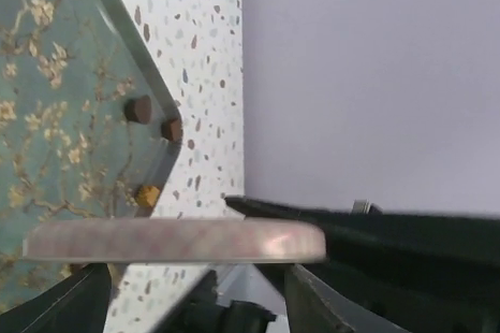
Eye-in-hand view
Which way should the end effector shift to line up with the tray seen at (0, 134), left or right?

left

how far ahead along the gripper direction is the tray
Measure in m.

0.177 m

